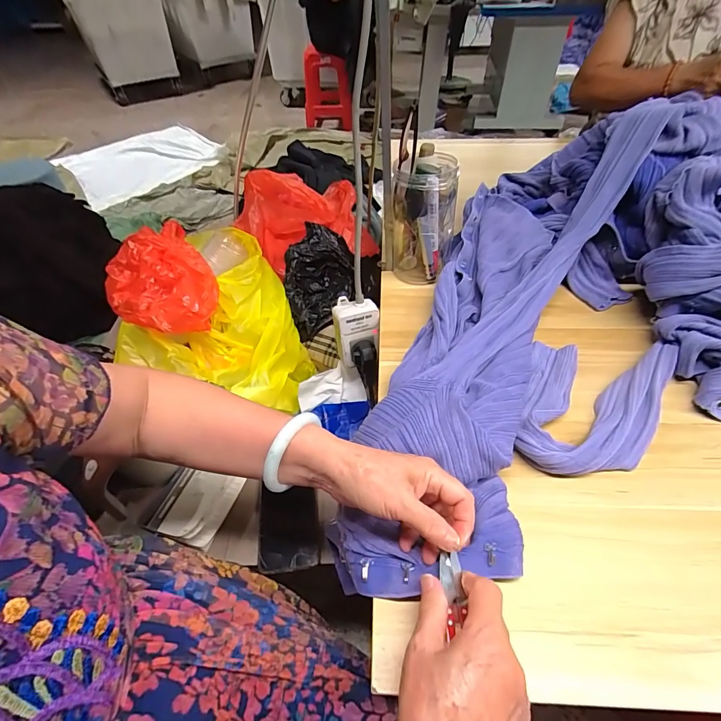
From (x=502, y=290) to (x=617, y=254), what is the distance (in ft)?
0.502

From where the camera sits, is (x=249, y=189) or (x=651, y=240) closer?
(x=651, y=240)

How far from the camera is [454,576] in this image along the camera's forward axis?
0.287 meters

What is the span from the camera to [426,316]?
533mm

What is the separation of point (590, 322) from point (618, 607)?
331 mm

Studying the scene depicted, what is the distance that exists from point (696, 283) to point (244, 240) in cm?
64.8

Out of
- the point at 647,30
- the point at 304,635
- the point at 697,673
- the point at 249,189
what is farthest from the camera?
the point at 647,30

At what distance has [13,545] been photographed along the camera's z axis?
0.191m

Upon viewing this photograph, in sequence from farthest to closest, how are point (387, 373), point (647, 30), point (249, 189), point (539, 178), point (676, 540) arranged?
point (647, 30) > point (249, 189) > point (539, 178) > point (387, 373) > point (676, 540)

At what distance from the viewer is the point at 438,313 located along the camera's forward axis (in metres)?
0.473

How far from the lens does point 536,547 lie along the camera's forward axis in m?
0.328

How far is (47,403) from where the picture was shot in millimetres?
234

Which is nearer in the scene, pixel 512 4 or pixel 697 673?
pixel 697 673

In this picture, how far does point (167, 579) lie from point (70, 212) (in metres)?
1.819

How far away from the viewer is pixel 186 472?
1.839 ft

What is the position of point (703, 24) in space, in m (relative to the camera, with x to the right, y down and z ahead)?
(0.703, -0.688, 0.795)

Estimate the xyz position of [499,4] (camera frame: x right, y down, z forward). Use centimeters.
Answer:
(73.4, -188.1, 207.0)

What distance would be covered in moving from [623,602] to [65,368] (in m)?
0.437

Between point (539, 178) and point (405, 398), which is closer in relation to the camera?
point (405, 398)

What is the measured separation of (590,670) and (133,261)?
2.212 feet

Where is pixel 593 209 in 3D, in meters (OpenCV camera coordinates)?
(0.299, -0.193, 0.497)

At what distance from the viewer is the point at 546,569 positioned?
31.6 cm

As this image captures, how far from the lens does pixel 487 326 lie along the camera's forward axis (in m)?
0.444
